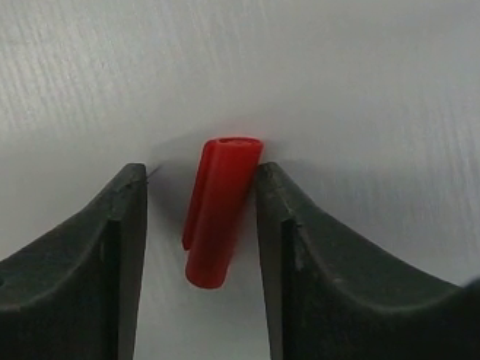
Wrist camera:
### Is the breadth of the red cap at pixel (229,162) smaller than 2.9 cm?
yes

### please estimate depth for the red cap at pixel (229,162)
0.143 m

